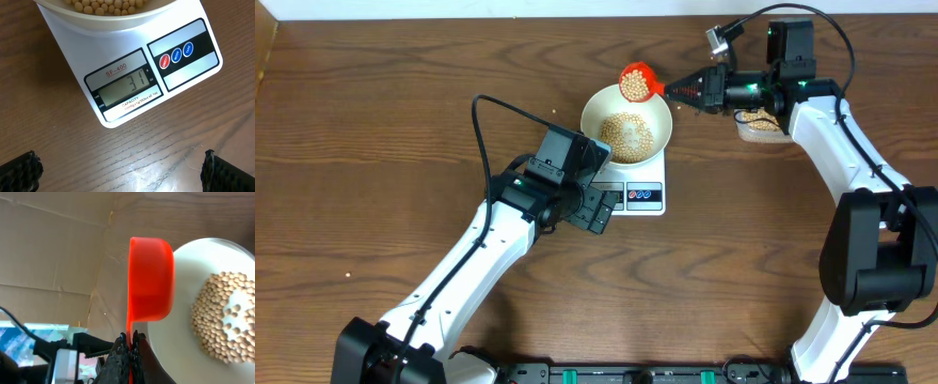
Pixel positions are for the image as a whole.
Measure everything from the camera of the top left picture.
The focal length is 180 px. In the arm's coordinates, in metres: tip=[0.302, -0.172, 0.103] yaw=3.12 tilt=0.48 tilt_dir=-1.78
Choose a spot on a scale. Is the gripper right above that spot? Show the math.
Scale: pixel (133, 72)
Where the gripper would land: (112, 132)
Gap right in the picture: about 0.021 m
Gap up in the picture: about 0.064 m
Picture right, in the arm's axes = (cos(yaw), sin(yaw)) = (cos(3.12), sin(3.12)) = (-1.000, 0.022)
Picture up, in the arm's axes = (-sin(yaw), cos(yaw)) = (-0.022, -1.000)
Move = gap right * picture right + gap up * picture up = 0.021 * (-1.000, 0.022) + 0.064 * (-0.022, -1.000) = (-0.022, -0.064) m
New position = tip + move = (0.302, -0.172) + (-0.022, -0.064) = (0.280, -0.236) m
Distance to move = sqrt((-0.022)^2 + (-0.064)^2) = 0.068 m
Lined up (within 0.02 m)? 0.068 >= 0.02, so no
